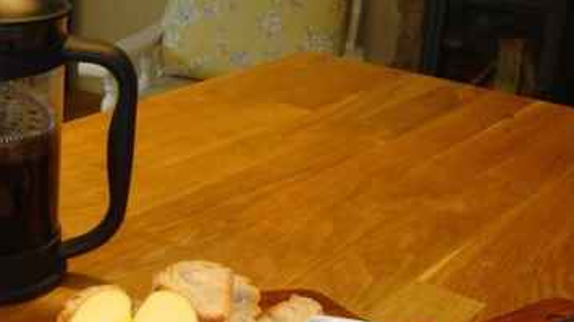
Between the french press handle near (113, 139) and the baguette slice near (201, 290), how far is it?
109 millimeters

How long is the french press handle near (113, 139) from one end to the other?
123 millimeters

The french press handle near (113, 139) is how far from the camera?
1129 millimeters

